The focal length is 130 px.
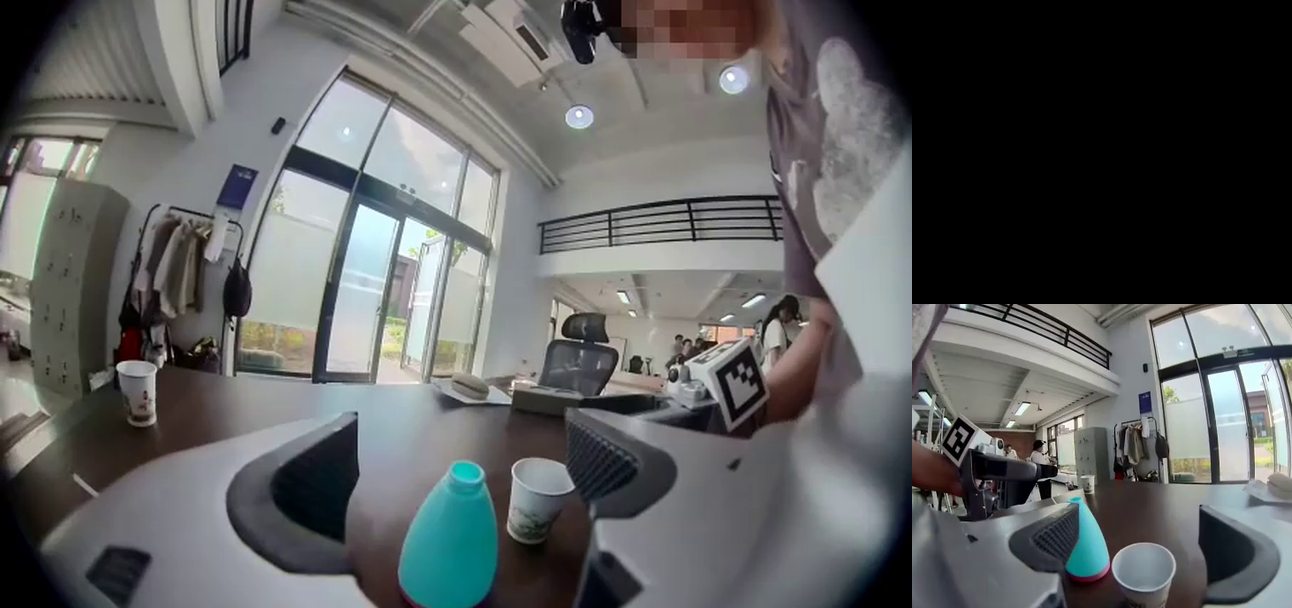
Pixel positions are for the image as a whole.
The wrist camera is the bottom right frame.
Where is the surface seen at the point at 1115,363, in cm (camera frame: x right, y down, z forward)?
(24.9, -239.5, 300.1)

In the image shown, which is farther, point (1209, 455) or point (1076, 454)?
point (1076, 454)

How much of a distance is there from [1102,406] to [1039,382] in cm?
166.4

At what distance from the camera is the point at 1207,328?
4.754ft

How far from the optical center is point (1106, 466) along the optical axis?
3481 millimetres

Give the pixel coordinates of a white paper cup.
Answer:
(1142, 578)

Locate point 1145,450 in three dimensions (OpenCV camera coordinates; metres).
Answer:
(0.864, -0.108, 2.547)

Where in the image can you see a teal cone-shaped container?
[1084, 546]

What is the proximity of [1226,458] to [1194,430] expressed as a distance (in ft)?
2.68

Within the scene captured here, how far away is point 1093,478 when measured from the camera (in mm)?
706

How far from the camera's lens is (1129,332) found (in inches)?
101.81

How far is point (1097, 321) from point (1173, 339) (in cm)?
228.9

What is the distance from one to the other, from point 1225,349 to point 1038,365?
334.5 cm

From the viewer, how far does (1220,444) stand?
175.8 centimetres

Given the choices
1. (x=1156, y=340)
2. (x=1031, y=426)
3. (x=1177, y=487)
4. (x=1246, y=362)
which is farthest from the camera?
(x=1031, y=426)

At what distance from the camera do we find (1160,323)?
2.18m

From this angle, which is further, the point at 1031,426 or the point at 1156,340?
the point at 1031,426

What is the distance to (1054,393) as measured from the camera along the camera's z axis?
3.52 meters

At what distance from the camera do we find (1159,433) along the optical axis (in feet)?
7.00
